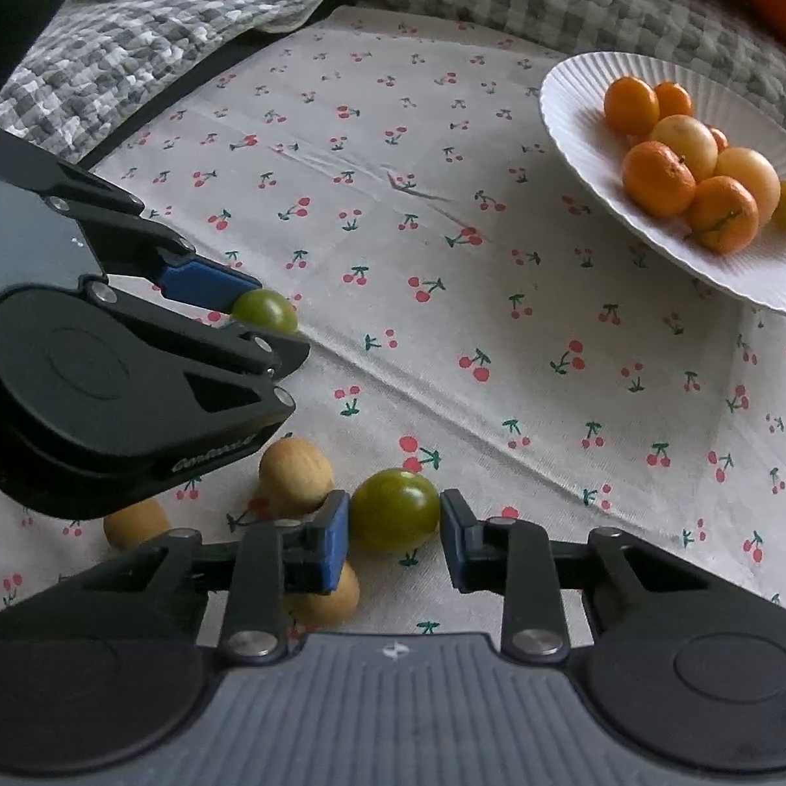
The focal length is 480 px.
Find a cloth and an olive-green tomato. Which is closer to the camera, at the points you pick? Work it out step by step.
Cloth: at (500, 342), depth ≈ 20.1 cm
Olive-green tomato: at (395, 509), depth ≈ 13.6 cm
Comparison: 13.6 < 20.1
Answer: olive-green tomato
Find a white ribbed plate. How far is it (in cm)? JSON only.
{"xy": [774, 280], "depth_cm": 18.1}
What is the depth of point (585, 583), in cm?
8.6
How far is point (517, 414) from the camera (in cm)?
18.7
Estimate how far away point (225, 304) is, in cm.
18.3
